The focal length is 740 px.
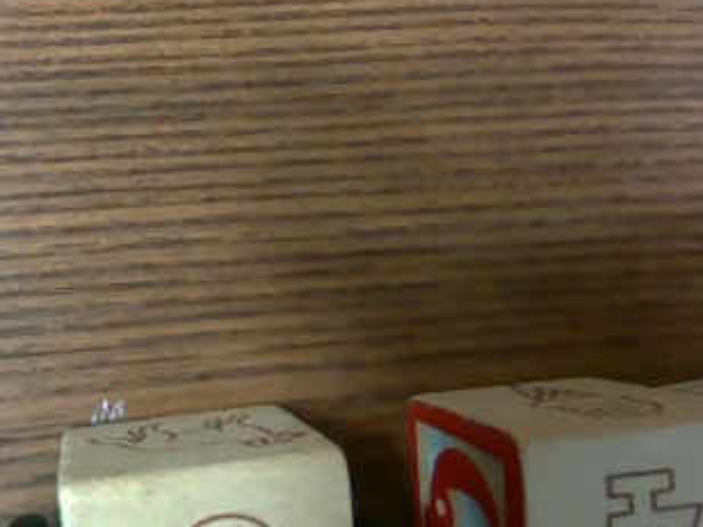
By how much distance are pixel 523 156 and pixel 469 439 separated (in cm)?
4.7

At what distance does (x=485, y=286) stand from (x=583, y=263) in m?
0.017

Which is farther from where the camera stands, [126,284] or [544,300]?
[544,300]

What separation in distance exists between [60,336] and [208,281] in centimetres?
2.2

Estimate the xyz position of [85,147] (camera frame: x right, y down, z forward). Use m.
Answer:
(-0.037, -0.016, 0.098)

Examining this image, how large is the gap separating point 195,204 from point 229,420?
3.1 cm

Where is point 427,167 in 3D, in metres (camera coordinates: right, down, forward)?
(0.011, -0.014, 0.115)

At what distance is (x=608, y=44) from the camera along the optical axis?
4.96 inches

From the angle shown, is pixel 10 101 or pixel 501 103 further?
pixel 501 103

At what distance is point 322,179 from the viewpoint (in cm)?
11.0

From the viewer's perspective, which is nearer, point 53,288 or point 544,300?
point 53,288

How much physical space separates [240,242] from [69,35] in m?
0.037

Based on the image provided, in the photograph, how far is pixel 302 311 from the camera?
108 millimetres

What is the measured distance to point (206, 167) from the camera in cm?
10.4

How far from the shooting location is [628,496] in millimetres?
89

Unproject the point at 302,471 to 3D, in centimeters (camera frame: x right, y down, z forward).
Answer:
(-0.5, 2.2, 7.9)

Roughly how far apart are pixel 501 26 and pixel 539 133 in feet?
0.057

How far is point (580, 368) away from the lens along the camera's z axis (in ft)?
0.404

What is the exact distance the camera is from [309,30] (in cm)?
11.0

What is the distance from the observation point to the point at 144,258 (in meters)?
0.100

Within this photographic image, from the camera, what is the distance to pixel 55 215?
0.096 meters
